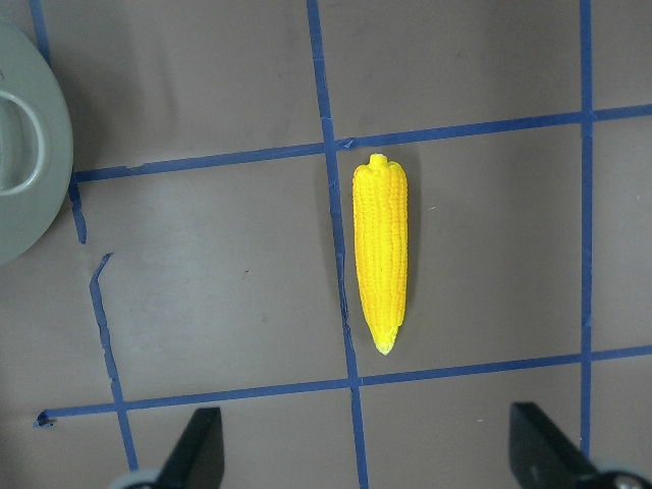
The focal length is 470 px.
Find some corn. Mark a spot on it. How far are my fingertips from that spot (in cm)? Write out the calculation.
Where the fingertips would meet: pixel (363, 416), depth: about 16.0 cm
Corn: pixel (379, 180), depth: about 39.9 cm
Forward = object depth - fingertip depth = 39.9 - 16.0 = 23.9 cm
Right of the fingertips: about 3.2 cm
Down from the fingertips: about -11.3 cm
Straight-line distance = sqrt(forward^2 + right^2 + down^2) = sqrt(23.9^2 + 3.2^2 + (-11.3)^2) = 26.6 cm
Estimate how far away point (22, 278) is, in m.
0.466
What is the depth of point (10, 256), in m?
0.399
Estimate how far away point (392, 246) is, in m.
0.412
